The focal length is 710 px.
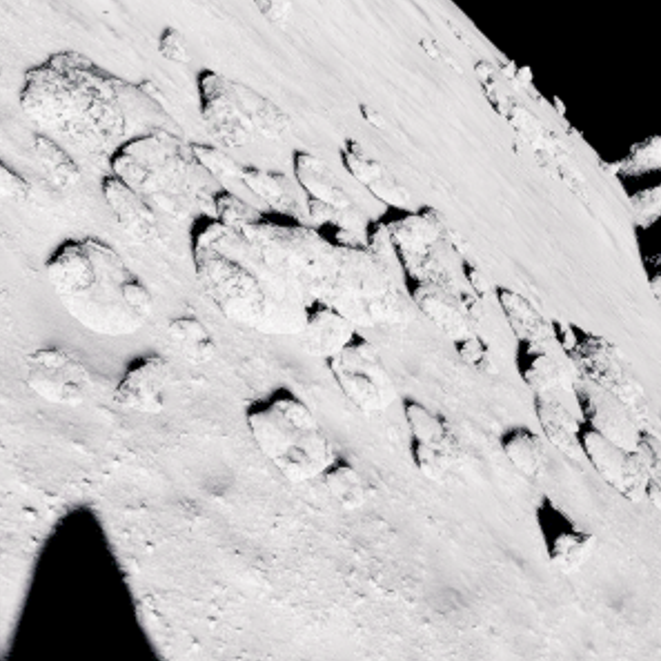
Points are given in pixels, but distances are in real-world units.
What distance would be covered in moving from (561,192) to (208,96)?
14.4m

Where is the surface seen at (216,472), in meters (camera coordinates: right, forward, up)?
(-1.01, 6.19, -1.29)

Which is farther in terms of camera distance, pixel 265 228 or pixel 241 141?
pixel 241 141

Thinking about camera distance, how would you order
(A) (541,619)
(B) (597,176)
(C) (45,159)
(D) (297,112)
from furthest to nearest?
(B) (597,176) > (D) (297,112) > (A) (541,619) > (C) (45,159)

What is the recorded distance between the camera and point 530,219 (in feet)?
58.2

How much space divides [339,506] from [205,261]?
9.62 ft

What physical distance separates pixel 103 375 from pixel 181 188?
3119 millimetres

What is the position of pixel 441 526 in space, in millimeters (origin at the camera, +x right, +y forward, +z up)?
(1291, 8190, -2315)

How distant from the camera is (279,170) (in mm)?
10477

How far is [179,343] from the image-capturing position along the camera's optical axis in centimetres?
681

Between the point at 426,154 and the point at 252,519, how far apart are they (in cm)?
1077

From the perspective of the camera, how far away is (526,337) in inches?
516

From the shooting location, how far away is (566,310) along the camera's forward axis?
15924mm

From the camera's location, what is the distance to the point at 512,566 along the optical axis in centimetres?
878

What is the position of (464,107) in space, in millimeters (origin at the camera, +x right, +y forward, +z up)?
(3364, 19178, 5562)

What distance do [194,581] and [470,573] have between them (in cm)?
391

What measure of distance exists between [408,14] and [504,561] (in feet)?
54.1

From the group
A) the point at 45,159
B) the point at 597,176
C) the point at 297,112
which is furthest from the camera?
the point at 597,176

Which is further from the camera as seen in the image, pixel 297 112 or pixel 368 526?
pixel 297 112

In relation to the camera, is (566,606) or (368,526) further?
(566,606)

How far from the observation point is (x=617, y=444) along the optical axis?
42.7 ft

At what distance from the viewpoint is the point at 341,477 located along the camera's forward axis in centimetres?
726

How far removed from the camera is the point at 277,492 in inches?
259
